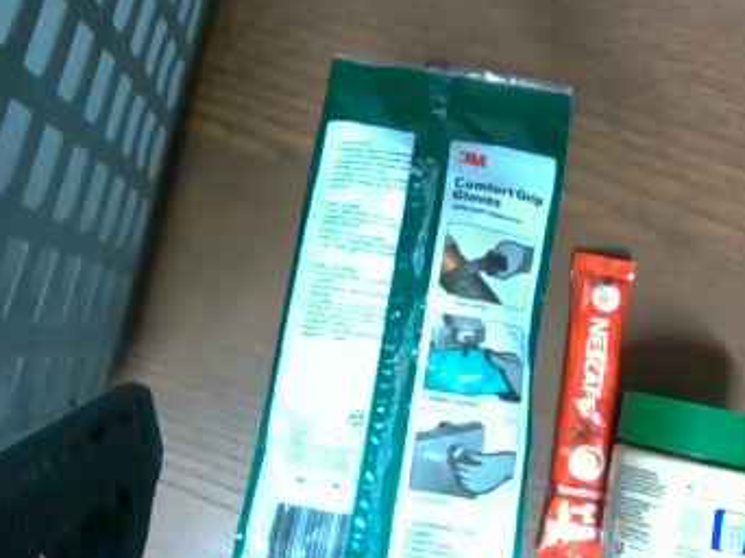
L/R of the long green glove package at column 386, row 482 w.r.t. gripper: left
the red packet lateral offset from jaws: right 83 millimeters
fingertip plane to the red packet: 249 millimeters
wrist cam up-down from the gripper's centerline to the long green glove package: down 211 millimeters
